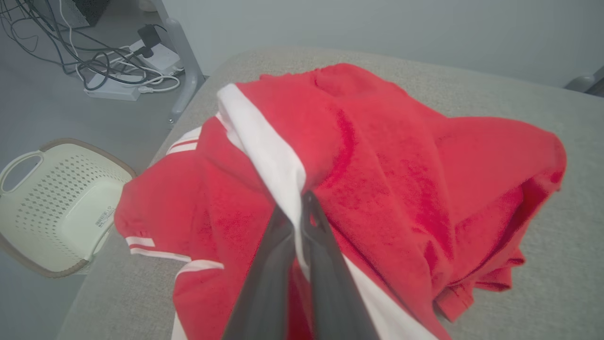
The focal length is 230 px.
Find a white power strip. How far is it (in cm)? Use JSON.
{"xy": [164, 60], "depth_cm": 86.1}
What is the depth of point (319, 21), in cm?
48.8
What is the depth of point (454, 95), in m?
0.257
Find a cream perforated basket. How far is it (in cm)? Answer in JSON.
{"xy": [57, 208], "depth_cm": 53.7}
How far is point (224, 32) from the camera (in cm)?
55.5
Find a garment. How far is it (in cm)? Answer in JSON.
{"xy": [432, 184], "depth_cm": 11.5}
